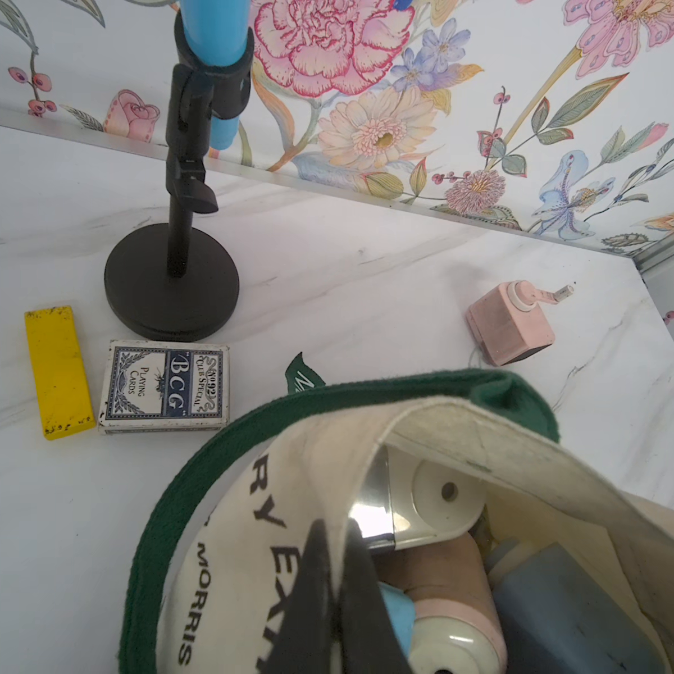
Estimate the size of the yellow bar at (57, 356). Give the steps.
Physical size ≈ 9.2 cm
Opposite edges: (49, 308), (70, 434)
Size in the image = sqrt((70 - 49)^2 + (434 - 308)^2) = 128 px
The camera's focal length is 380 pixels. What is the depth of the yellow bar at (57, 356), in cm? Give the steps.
Depth = focal length * physical size / size in the image = 380 * 9.2 / 128 = 27.3 cm
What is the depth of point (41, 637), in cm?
22.3
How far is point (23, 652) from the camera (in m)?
0.218
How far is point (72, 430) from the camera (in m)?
0.264
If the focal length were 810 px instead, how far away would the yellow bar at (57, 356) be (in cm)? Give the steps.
Depth = focal length * physical size / size in the image = 810 * 9.2 / 128 = 58.2 cm
